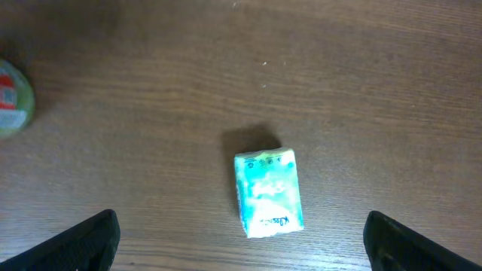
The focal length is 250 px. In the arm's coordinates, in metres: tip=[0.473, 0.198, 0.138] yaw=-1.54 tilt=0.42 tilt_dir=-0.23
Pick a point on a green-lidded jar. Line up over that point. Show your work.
Green-lidded jar: at (17, 98)
Spot straight below the gripper: (222, 167)
Gap right in the picture ≈ -0.160 m
Gap up in the picture ≈ 0.061 m
Picture right, in the arm's axes = (cos(yaw), sin(yaw)) = (cos(-1.54), sin(-1.54)) = (0.031, -1.000)
Picture up, in the arm's axes = (-sin(yaw), cos(yaw)) = (1.000, 0.031)
Move = gap right × picture right + gap up × picture up = -0.160 × (0.031, -1.000) + 0.061 × (1.000, 0.031) = (0.056, 0.162) m
New position = tip + move = (0.473, 0.198) + (0.056, 0.162) = (0.529, 0.360) m
Distance to move = √(0.056² + 0.162²) = 0.171 m
Lined up already (within 0.02 m)? 0.171 ≥ 0.02, so no
